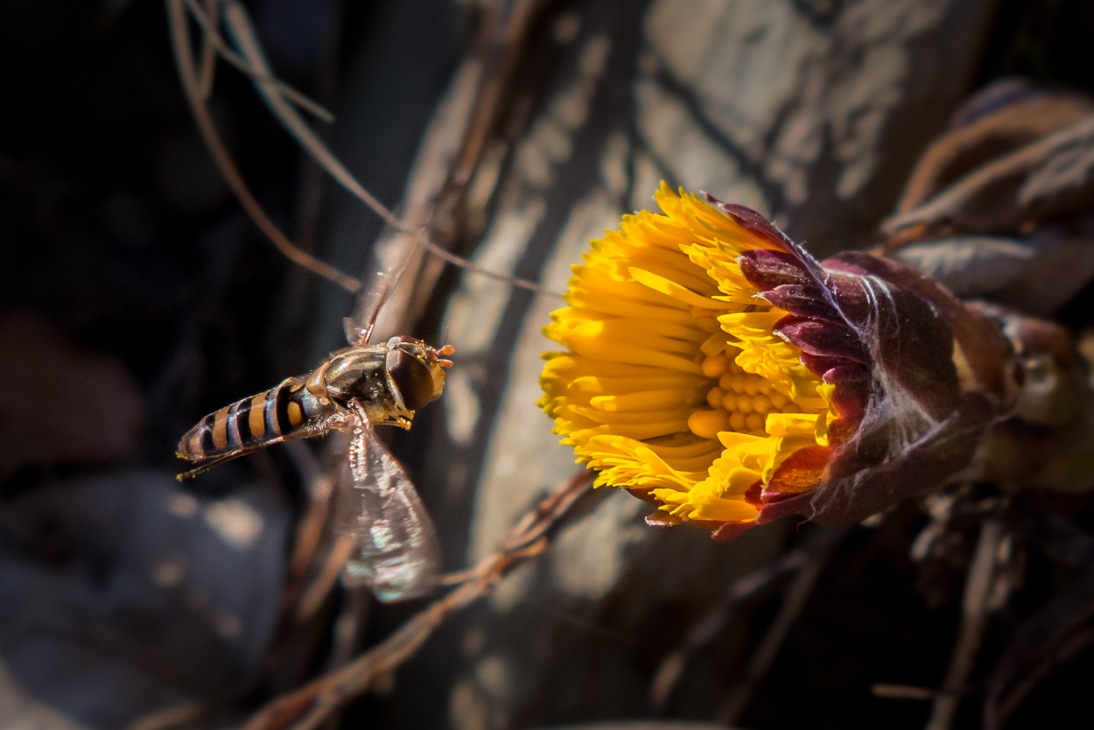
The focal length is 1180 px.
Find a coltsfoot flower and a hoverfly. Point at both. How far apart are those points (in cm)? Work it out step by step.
Coltsfoot flower: pixel (762, 372), depth ≈ 3.8 cm
Hoverfly: pixel (371, 464), depth ≈ 4.4 cm
Gap across the image ≈ 1.4 cm
Depth gap = 4.4 − 3.8 = 0.6 cm
Straight-line distance = √(gap across the image² + depth gap²) = √(1.4² + 0.6²) = 1.5 cm
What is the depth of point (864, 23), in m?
0.054
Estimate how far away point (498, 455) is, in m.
0.059
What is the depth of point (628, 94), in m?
0.059
